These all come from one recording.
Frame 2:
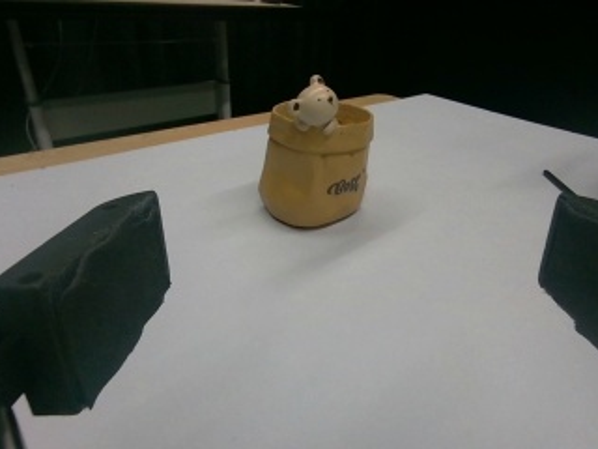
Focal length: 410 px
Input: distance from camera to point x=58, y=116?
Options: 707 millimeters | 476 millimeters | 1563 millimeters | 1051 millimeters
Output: 1563 millimeters
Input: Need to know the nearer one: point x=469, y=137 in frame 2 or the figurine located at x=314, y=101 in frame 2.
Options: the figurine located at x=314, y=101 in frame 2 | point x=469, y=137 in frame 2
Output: the figurine located at x=314, y=101 in frame 2
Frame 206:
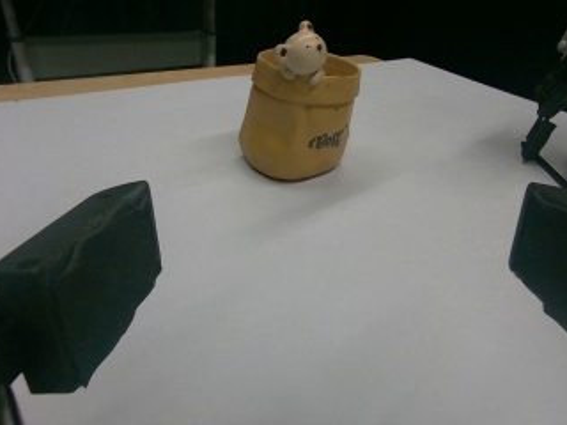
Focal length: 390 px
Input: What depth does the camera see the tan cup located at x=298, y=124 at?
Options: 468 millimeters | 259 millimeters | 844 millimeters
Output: 259 millimeters
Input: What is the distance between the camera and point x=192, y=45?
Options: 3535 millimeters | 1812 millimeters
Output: 1812 millimeters
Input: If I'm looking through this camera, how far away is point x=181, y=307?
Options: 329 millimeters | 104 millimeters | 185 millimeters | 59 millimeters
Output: 185 millimeters
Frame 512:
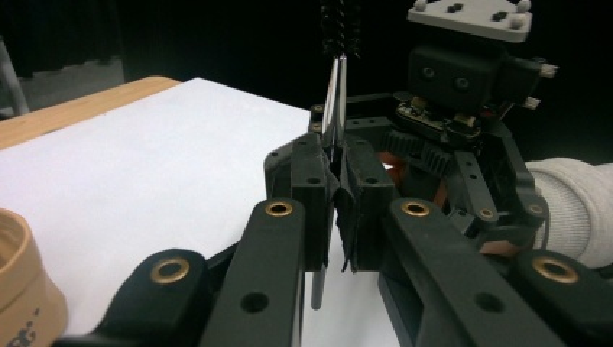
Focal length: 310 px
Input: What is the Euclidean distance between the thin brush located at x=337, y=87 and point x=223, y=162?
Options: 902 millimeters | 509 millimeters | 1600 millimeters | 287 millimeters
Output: 287 millimeters
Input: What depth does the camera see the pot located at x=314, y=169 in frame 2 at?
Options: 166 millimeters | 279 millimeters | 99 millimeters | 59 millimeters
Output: 279 millimeters
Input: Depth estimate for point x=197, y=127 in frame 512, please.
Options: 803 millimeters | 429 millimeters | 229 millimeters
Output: 429 millimeters
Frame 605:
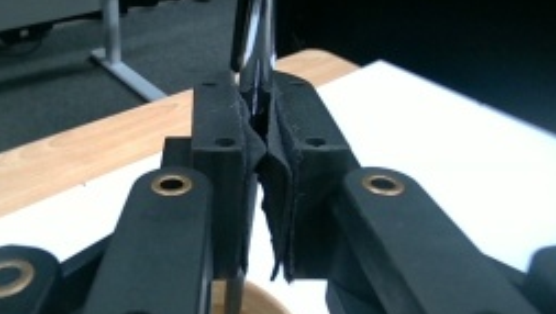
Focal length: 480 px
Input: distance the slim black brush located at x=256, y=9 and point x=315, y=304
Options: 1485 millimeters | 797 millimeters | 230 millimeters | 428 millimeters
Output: 230 millimeters
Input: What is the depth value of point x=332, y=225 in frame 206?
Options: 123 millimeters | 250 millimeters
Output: 250 millimeters
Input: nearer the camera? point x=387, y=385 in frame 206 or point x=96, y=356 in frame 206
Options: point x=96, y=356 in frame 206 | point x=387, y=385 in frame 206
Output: point x=96, y=356 in frame 206
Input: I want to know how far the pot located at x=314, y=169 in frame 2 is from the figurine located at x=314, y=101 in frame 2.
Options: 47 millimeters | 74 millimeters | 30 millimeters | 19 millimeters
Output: 47 millimeters
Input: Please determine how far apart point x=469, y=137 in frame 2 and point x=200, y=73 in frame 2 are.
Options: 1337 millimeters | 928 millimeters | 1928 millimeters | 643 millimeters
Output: 1928 millimeters
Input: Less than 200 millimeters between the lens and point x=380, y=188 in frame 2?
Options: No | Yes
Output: No
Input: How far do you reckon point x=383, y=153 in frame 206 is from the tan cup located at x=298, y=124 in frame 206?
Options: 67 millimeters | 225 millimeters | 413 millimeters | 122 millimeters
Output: 122 millimeters
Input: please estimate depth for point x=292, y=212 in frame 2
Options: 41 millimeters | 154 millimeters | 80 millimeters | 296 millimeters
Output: 296 millimeters
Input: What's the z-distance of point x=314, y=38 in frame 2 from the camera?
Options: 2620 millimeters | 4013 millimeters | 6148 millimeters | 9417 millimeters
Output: 2620 millimeters
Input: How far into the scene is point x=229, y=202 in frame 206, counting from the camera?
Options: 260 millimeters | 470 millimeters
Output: 260 millimeters
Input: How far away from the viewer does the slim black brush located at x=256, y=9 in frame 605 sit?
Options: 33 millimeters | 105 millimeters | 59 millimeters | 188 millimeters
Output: 105 millimeters
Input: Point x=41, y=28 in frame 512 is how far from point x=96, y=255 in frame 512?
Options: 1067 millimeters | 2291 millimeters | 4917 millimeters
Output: 2291 millimeters
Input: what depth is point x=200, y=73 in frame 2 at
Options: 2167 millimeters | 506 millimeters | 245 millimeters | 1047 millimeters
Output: 2167 millimeters
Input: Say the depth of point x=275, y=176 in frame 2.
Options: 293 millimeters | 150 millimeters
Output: 293 millimeters
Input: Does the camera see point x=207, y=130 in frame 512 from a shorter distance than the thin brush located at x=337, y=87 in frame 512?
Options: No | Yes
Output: No
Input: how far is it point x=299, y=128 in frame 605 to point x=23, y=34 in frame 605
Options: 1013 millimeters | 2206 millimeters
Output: 2206 millimeters
